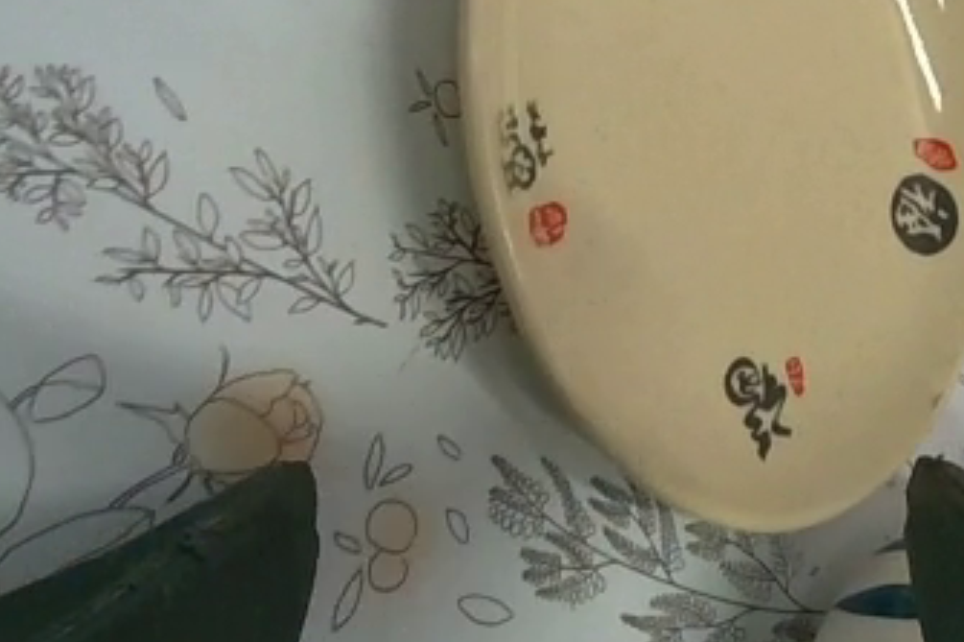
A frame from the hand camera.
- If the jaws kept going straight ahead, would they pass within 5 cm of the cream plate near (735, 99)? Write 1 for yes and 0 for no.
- 1
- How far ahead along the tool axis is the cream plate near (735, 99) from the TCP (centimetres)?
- 9.0 cm
